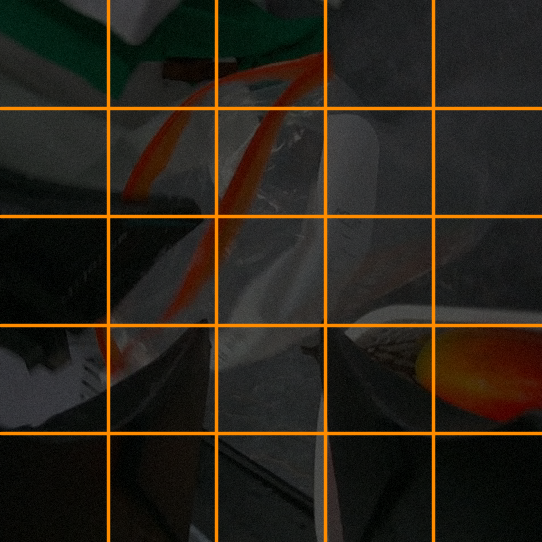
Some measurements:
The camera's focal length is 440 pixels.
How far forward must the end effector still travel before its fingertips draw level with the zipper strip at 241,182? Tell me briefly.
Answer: About 4.4 centimeters, forward only.
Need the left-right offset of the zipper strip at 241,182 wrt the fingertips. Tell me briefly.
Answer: My estimate is 0.8 centimeters to the left.
